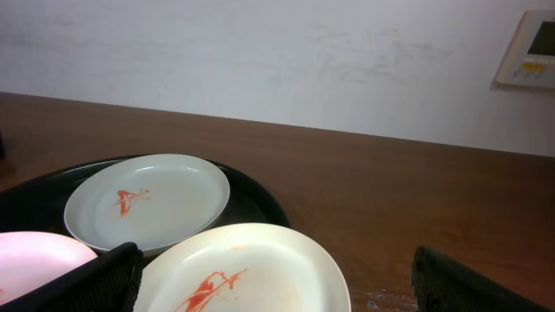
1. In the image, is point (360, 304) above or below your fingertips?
Below
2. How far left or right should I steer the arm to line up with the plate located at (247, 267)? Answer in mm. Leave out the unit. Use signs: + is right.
-27
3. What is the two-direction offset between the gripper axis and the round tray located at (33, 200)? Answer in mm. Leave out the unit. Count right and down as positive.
-304, 125
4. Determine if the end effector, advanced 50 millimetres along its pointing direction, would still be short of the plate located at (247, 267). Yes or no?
Yes
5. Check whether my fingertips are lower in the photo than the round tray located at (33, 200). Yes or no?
Yes
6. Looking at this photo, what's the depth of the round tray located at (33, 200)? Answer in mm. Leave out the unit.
348
